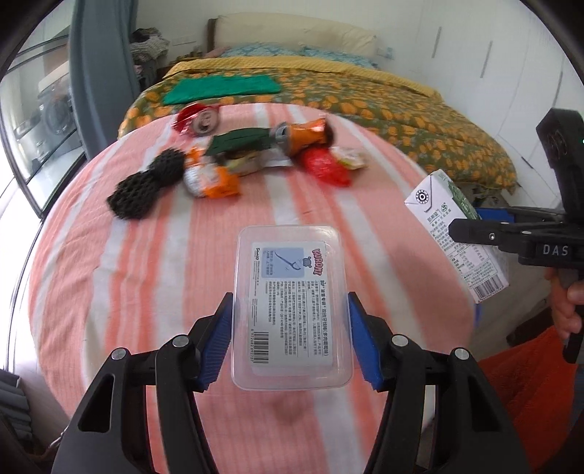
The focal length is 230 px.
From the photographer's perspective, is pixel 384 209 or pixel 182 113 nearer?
pixel 384 209

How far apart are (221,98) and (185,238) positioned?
1.579ft

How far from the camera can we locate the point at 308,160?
27.3cm

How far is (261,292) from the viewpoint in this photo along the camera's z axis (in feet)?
0.354

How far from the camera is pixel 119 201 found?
182mm

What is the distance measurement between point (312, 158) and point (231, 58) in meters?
1.101

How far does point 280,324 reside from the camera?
10.1 centimetres

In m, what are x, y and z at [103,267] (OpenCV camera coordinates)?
(-0.193, 0.024, 0.168)

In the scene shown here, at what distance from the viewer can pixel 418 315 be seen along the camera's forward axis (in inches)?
6.91

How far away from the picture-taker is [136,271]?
173 mm

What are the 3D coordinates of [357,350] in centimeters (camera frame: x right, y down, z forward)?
(3.0, 4.8, 9.0)

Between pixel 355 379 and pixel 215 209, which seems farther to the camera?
pixel 215 209

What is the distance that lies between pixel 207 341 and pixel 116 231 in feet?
0.705

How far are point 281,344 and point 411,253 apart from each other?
19.1cm

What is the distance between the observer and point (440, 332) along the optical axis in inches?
6.50

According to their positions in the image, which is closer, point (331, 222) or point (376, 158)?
point (331, 222)

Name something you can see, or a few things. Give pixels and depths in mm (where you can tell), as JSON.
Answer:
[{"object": "carton", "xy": [443, 228], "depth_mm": 152}, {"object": "folded green cloth", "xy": [223, 88], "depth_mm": 537}, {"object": "orange-flowered cover", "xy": [365, 98], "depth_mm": 617}, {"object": "crushed red can", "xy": [199, 119], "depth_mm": 323}, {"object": "clear plastic box", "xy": [290, 303]}, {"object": "striped round table", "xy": [110, 292], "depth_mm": 155}]

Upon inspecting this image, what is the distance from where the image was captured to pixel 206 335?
3.07 inches
